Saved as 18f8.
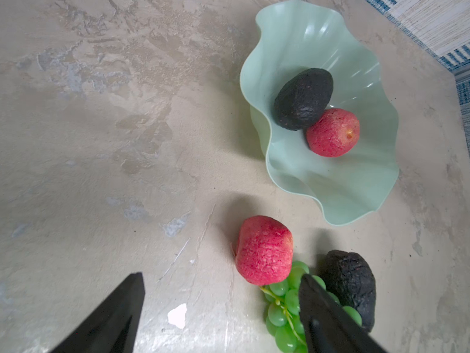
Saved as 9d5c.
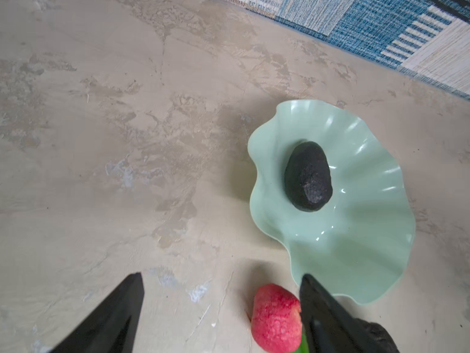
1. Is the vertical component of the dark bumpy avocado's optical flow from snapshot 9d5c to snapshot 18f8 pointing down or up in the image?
up
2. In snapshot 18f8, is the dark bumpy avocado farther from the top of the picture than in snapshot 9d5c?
no
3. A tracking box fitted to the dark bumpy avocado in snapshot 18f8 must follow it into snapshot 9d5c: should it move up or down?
down
